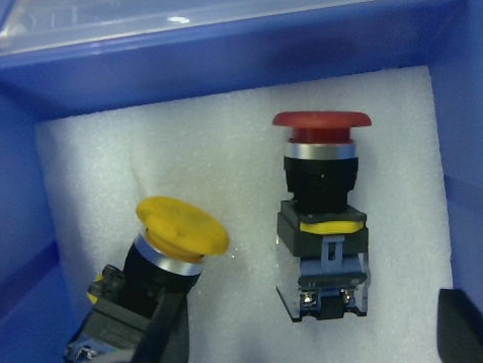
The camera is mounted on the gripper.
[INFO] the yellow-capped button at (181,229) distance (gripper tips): 54 mm.
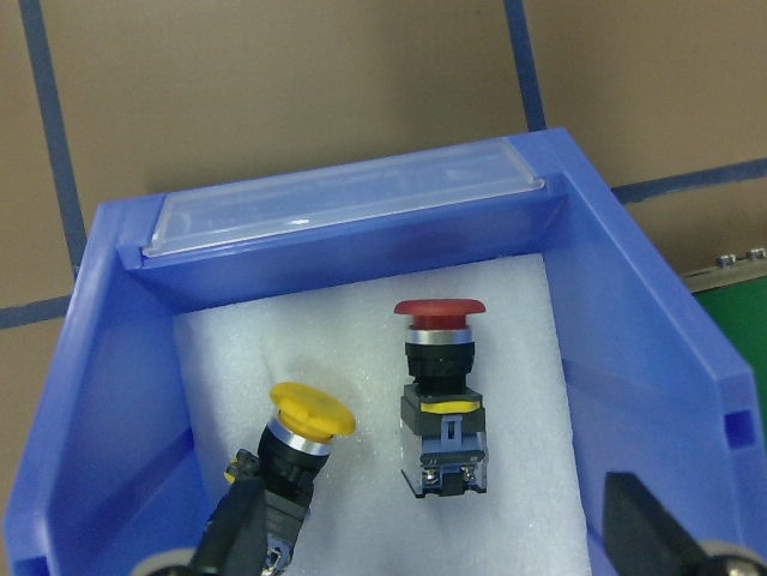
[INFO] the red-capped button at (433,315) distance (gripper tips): 77 mm.
